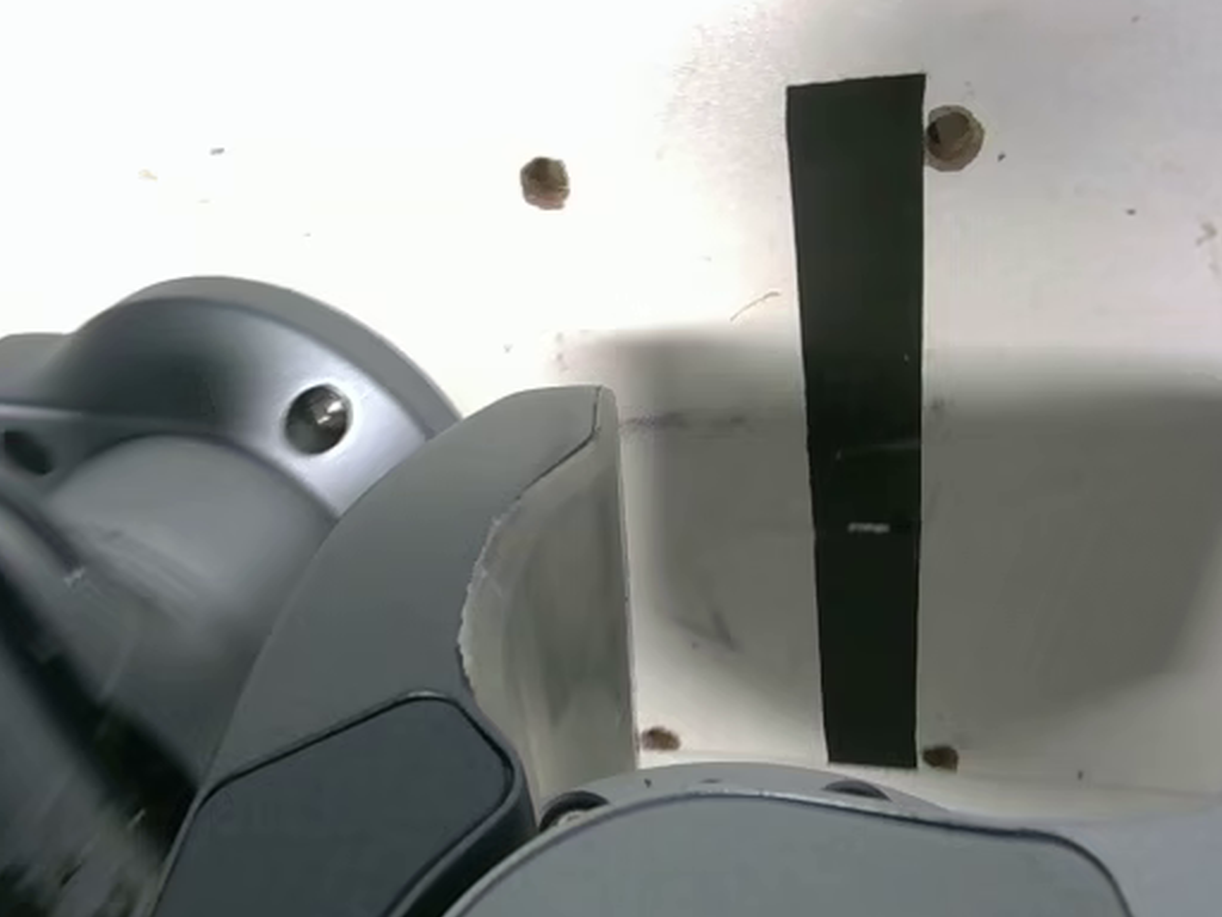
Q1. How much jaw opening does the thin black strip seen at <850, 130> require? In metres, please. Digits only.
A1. 0.019

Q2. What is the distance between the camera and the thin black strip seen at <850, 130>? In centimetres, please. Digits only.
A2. 14.0

